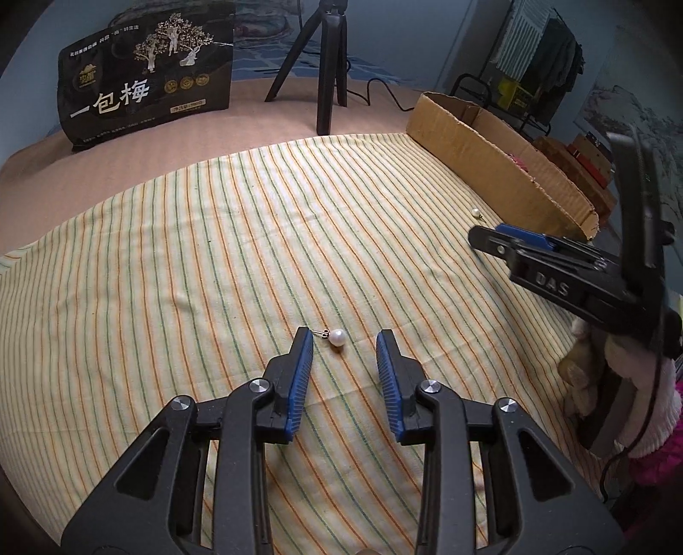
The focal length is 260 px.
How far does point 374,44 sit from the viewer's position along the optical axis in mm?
1251

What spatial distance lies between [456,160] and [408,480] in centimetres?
29.9

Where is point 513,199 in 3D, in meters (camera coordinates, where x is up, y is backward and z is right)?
(0.072, -0.219, 0.173)

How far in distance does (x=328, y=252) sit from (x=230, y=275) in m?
0.061

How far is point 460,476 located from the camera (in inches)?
1.65

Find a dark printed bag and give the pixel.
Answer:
(144, 77)

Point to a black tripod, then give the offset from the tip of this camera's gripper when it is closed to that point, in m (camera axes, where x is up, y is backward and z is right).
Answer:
(328, 64), offset (0.264, -0.097, -0.015)

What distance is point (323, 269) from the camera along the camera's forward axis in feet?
0.513

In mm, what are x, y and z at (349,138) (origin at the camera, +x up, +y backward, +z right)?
(142, -258, 8)

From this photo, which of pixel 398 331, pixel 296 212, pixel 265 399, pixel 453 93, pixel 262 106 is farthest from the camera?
pixel 453 93

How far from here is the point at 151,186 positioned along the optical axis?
162mm

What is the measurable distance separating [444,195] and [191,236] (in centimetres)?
22.2

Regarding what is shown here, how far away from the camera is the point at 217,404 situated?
72mm

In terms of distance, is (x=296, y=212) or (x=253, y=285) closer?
(x=253, y=285)

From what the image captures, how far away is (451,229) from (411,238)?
0.047 metres

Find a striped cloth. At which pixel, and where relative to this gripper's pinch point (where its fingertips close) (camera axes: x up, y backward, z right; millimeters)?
(192,255), offset (43, -10, -90)

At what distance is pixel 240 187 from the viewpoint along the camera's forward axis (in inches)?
7.18

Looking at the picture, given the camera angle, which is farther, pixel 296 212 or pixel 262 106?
pixel 262 106

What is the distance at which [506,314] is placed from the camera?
0.169m

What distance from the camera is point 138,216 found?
0.474 feet

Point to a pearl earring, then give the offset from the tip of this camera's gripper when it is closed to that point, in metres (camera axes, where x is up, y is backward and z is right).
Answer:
(337, 335), offset (0.001, 0.000, -0.002)
